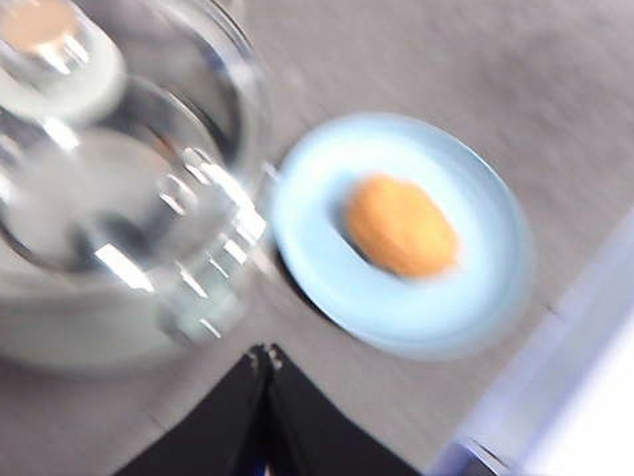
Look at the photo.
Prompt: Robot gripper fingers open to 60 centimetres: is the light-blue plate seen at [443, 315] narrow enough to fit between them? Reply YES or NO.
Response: YES

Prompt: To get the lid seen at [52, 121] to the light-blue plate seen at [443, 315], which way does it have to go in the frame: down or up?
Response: down

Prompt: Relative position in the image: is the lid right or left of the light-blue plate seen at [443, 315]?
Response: left

